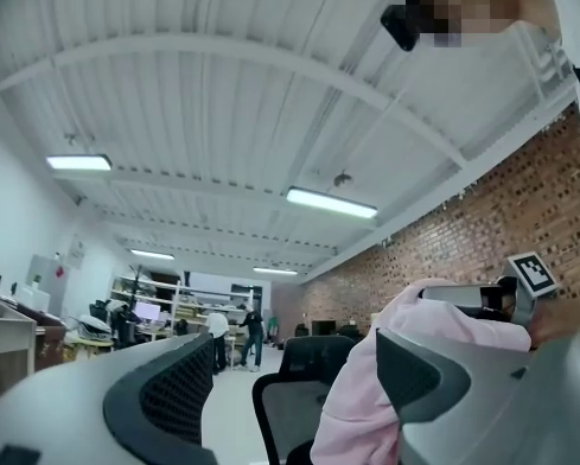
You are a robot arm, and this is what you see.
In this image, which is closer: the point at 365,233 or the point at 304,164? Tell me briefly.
Closer: the point at 304,164

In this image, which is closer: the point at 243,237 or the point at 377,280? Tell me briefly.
Closer: the point at 377,280

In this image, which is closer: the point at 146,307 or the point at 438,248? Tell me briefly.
Closer: the point at 438,248

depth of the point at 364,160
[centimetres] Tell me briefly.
Close to 198 cm.

